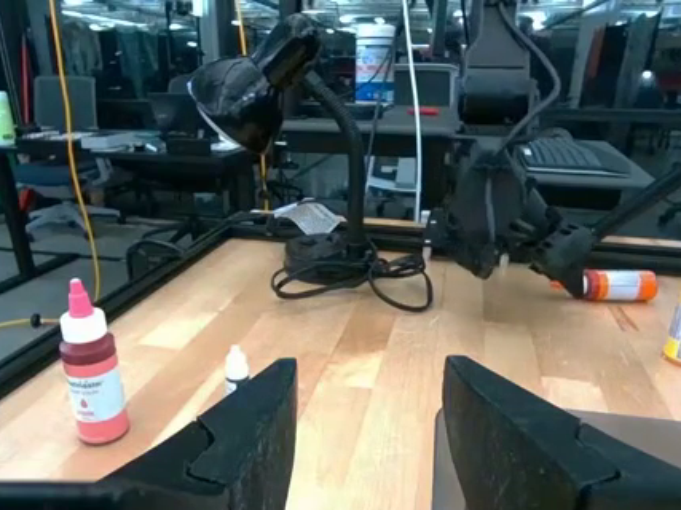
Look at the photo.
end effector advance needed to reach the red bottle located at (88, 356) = 20.8 cm
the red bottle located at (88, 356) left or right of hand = left
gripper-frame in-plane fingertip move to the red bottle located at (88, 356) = left by 17.0 cm, then down by 10.0 cm
